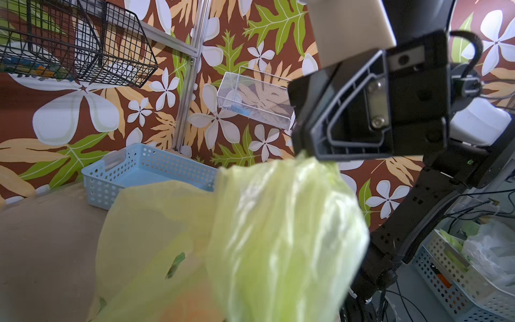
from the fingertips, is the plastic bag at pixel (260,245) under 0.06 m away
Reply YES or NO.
YES

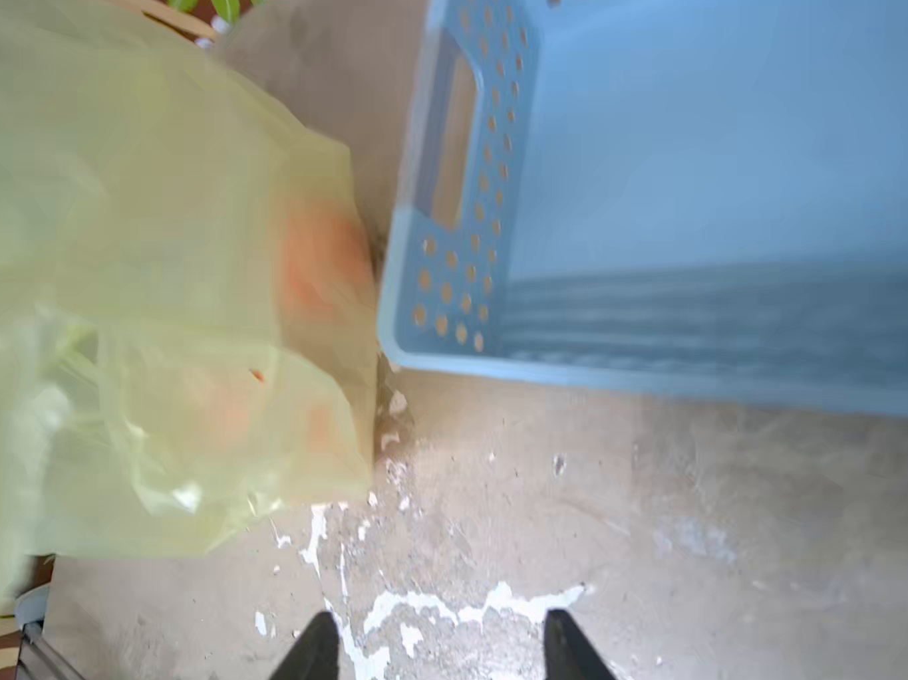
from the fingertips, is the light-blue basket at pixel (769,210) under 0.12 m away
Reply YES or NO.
NO

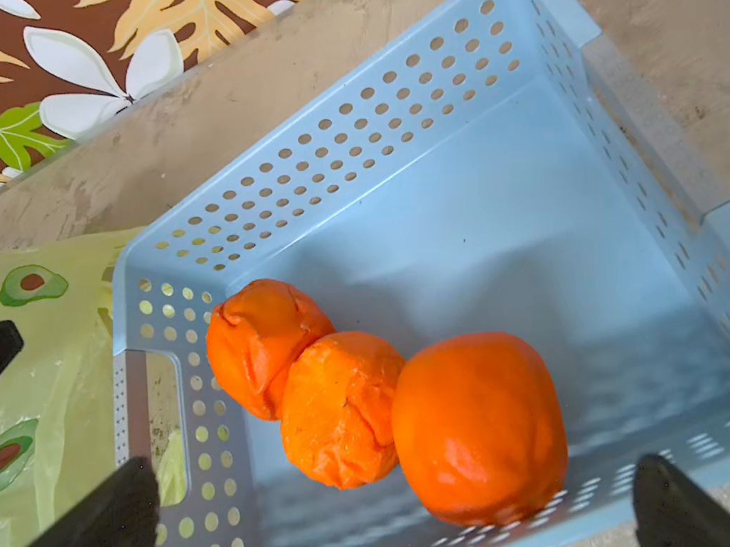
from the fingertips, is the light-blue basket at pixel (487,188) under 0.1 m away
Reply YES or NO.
NO

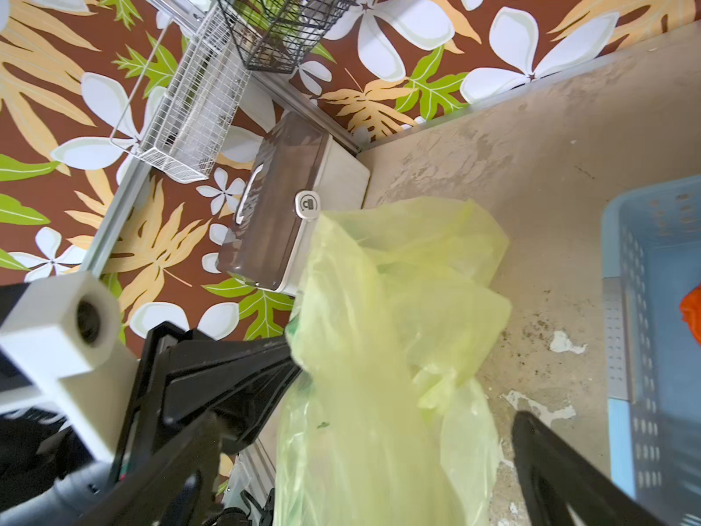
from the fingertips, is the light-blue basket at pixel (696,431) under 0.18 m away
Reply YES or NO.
NO

